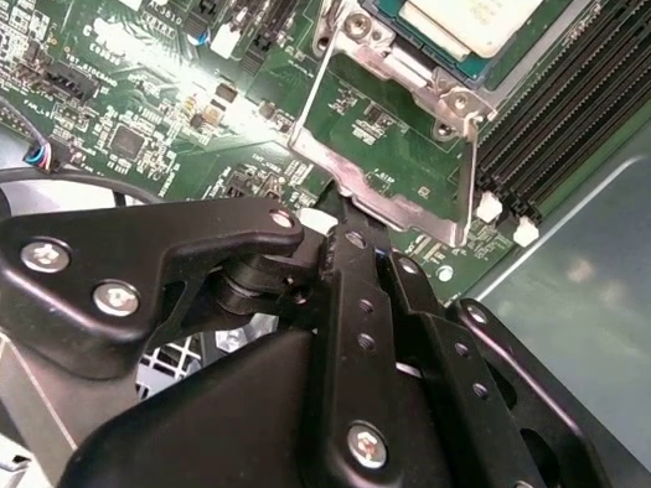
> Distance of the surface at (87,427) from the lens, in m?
Roughly 0.061 metres
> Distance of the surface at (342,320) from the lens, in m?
Roughly 0.086 metres
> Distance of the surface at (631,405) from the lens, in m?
Roughly 0.148 metres
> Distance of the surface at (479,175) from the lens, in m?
Roughly 0.189 metres
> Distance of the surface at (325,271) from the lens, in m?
Roughly 0.108 metres
